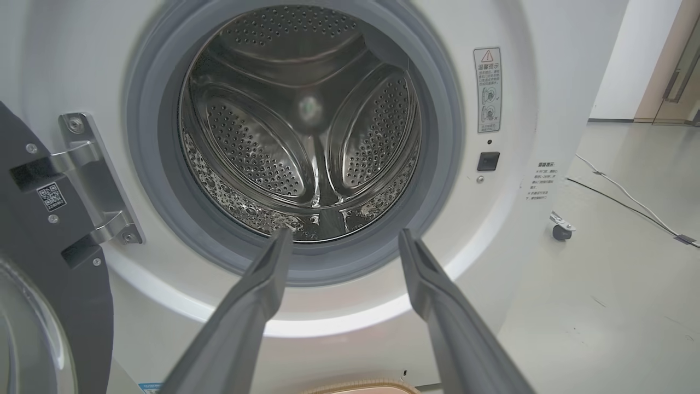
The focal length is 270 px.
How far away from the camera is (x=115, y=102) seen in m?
0.212

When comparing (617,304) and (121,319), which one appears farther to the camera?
(617,304)

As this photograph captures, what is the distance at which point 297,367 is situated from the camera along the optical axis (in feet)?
1.253

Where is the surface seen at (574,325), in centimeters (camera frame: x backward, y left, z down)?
(-63.7, -54.9, 28.6)

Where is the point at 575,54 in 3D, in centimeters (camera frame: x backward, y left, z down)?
(-22.6, -19.7, -13.7)

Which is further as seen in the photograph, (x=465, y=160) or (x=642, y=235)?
(x=642, y=235)

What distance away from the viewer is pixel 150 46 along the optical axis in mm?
199

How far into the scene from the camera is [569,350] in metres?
0.585

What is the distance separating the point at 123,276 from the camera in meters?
0.287

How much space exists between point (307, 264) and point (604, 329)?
0.758m

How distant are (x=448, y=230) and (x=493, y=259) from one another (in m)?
0.078

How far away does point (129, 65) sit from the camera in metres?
0.204

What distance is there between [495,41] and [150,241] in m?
0.387

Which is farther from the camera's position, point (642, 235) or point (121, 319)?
point (642, 235)

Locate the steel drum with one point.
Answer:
(306, 126)

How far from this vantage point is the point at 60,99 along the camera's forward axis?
0.658 ft

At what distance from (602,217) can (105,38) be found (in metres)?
1.486

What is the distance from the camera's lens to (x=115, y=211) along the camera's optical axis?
0.837 ft
